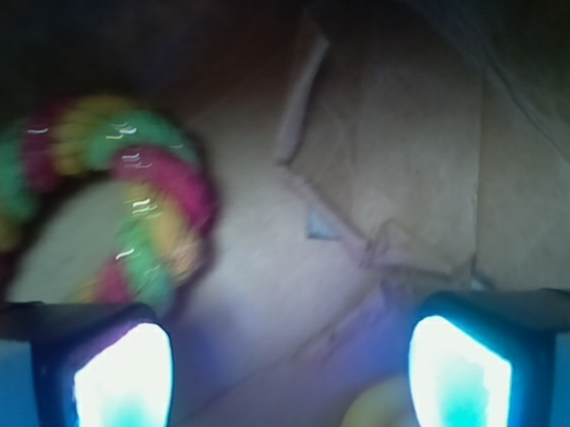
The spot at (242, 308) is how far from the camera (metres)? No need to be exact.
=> Roughly 0.08 metres.
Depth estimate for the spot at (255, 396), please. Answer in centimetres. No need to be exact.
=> The camera is 7 centimetres from the spot at (255, 396).
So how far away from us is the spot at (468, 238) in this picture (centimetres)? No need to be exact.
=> The depth is 7 centimetres.
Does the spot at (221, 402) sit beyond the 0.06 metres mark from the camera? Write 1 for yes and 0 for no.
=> 1
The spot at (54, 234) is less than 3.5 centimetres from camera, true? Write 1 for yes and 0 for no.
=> 0
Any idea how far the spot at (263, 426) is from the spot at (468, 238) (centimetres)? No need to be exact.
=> Approximately 6 centimetres.
